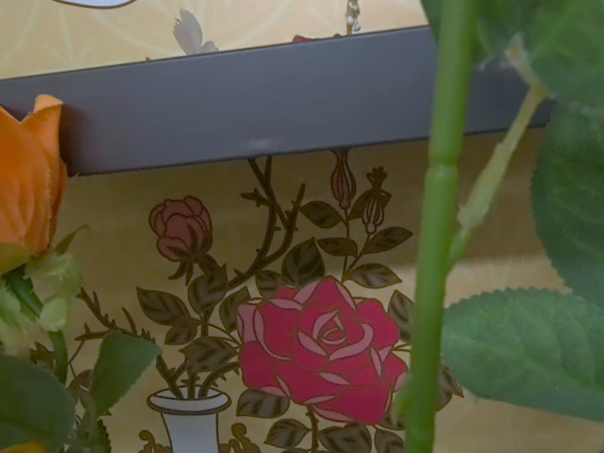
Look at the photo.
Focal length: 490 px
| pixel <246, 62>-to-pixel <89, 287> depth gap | 23.8 cm |
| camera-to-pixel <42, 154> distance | 18.5 cm |
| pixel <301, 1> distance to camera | 33.0 cm |
